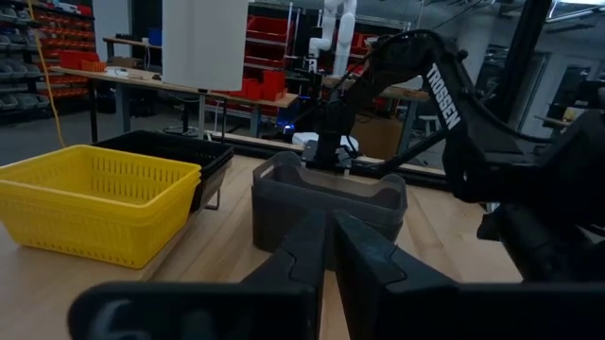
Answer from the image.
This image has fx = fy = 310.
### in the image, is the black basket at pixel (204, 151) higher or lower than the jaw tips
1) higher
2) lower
1

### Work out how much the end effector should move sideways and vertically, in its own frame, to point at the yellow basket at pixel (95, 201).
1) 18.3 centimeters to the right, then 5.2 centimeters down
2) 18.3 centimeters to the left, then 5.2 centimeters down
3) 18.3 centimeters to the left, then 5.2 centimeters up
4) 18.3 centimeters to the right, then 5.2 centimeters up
2

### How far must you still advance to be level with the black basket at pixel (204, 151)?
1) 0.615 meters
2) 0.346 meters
2

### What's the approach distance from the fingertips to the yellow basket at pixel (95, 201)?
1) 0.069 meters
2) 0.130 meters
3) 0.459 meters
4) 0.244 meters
2

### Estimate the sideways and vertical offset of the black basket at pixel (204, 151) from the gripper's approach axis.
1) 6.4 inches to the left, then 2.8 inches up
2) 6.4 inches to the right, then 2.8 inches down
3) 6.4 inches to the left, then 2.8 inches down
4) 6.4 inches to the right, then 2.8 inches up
3

